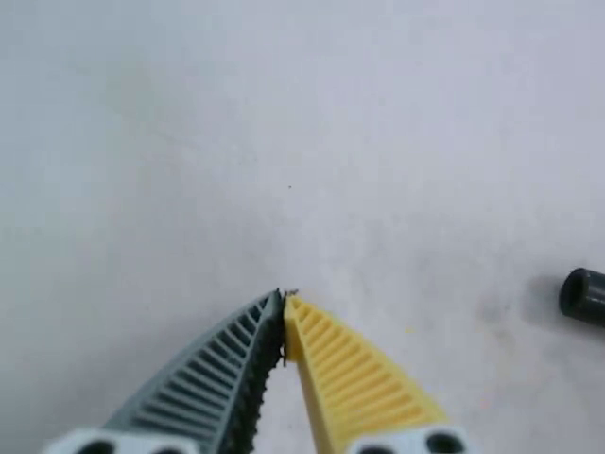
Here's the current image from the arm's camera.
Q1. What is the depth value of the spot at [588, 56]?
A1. ~18.0 cm

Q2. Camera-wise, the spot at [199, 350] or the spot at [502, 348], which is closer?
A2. the spot at [199, 350]

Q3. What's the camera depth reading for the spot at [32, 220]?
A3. ~17.2 cm

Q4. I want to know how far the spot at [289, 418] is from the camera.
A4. ~14.9 cm

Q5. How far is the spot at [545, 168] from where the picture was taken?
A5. ~16.8 cm

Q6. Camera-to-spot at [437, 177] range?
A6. ~16.9 cm

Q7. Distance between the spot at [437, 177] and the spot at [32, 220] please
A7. ~16.2 cm

